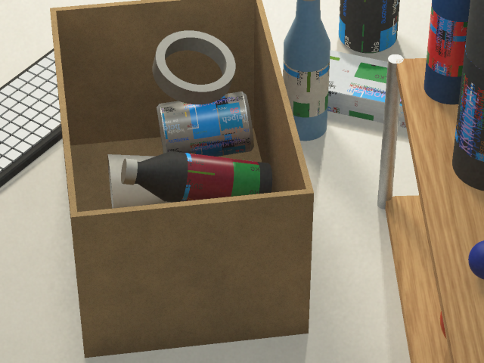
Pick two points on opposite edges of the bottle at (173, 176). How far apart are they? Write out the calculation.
Physical span ≈ 17.7 cm
Endpoints: (121, 176), (271, 176)
Span in the image = 271 − 121 = 150 px
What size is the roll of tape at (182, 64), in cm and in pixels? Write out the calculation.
Physical span ≈ 9.6 cm
Endpoints: (154, 57), (232, 77)
Span in the image = √((232 − 154)² + (77 − 57)²) = 81 px
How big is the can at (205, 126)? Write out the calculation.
Physical span ≈ 11.0 cm
Endpoints: (160, 134), (250, 120)
Span in the image = √((250 − 160)² + (134 − 120)²) = 91 px
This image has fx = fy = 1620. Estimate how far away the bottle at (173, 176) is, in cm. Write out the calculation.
Distance = focal length × physical span / span in the image = 1620 × 17.7 / 150 = 191.2 cm
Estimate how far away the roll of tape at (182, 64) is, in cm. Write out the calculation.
Distance = focal length × physical span / span in the image = 1620 × 9.6 / 81 = 192.0 cm
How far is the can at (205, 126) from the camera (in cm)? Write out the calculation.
Distance = focal length × physical span / span in the image = 1620 × 11.0 / 91 = 195.8 cm
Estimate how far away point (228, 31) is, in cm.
204.2
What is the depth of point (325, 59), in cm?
206.3
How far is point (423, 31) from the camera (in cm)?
232.0
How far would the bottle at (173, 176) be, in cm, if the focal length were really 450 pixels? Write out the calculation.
Distance = focal length × physical span / span in the image = 450 × 17.7 / 150 = 53.1 cm
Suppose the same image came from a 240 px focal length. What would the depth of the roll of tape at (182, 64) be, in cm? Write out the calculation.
Distance = focal length × physical span / span in the image = 240 × 9.6 / 81 = 28.4 cm
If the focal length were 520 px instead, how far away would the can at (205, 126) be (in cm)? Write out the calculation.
Distance = focal length × physical span / span in the image = 520 × 11.0 / 91 = 62.9 cm
